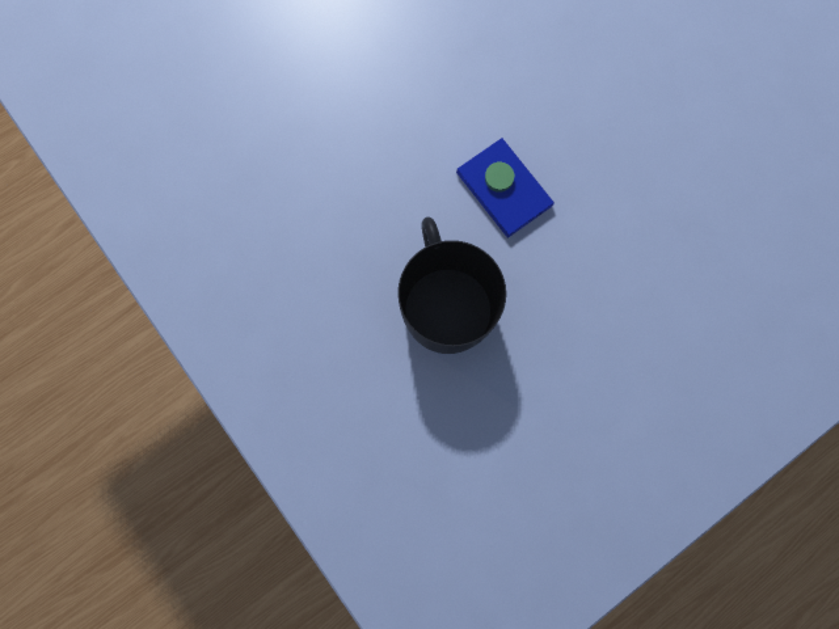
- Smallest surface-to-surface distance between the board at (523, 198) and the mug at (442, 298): 4.5 cm
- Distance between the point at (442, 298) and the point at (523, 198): 11.2 cm
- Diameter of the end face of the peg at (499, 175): 2.5 cm
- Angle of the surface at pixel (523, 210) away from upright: 90 degrees
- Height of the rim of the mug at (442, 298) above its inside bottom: 7.0 cm
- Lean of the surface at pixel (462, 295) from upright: 90 degrees
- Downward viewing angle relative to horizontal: 79 degrees
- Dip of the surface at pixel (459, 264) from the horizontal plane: 85 degrees
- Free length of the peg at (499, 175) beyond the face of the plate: 0.7 cm
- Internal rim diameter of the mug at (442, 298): 7.9 cm
